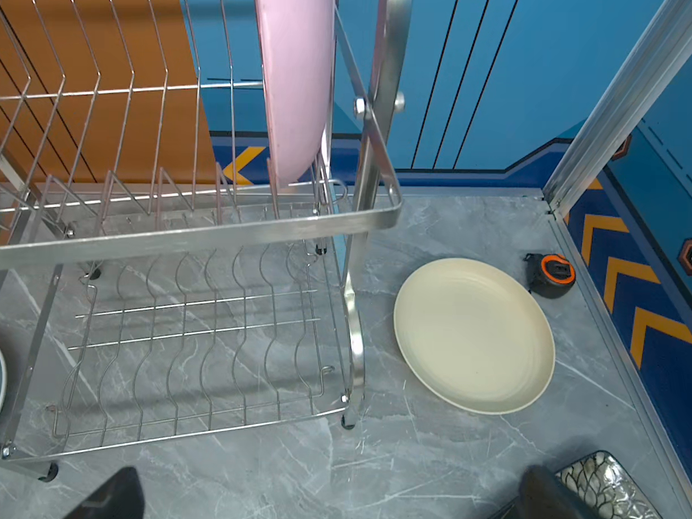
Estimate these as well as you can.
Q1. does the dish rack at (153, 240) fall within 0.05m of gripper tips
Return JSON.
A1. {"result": false}

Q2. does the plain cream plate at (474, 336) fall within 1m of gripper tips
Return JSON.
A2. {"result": true}

